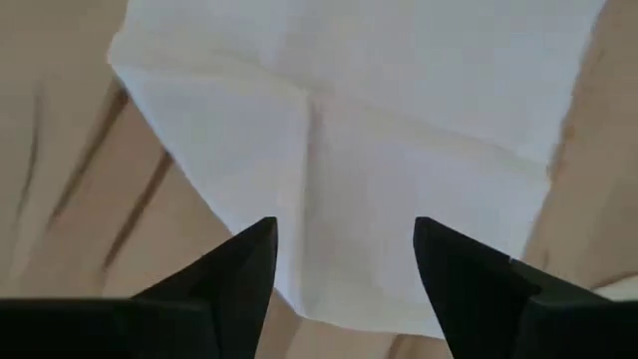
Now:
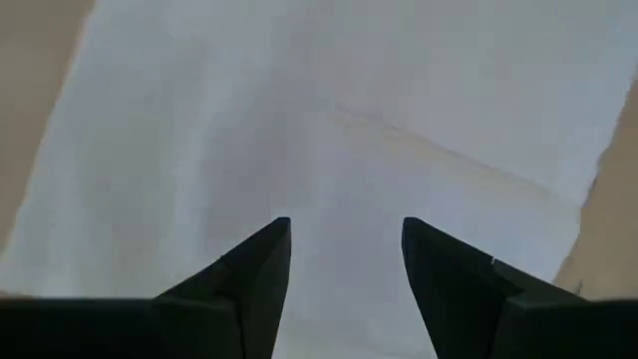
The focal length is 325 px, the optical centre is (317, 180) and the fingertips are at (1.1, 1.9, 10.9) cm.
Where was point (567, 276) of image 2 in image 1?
[535, 248]
